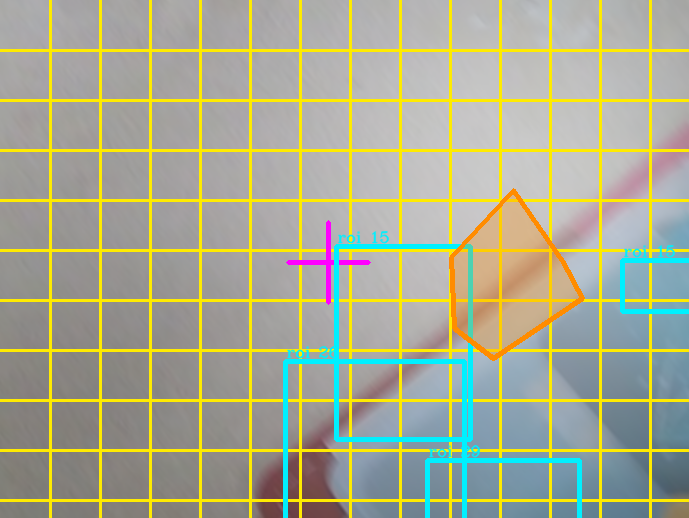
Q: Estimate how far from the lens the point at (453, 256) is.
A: Roughly 12.5 cm.
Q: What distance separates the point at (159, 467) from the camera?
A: Roughly 12.7 cm.
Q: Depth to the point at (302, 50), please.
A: Roughly 13.8 cm.
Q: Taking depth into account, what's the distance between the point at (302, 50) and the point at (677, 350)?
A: Roughly 7.1 cm.
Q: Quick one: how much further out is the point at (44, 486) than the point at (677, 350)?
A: Roughly 2.2 cm.
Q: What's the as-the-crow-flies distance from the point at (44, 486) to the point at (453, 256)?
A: Roughly 7.3 cm.
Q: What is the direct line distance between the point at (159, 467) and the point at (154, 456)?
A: Roughly 0.2 cm.
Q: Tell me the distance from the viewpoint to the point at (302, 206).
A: Roughly 13.2 cm.
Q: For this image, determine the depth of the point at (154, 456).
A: Roughly 12.8 cm.
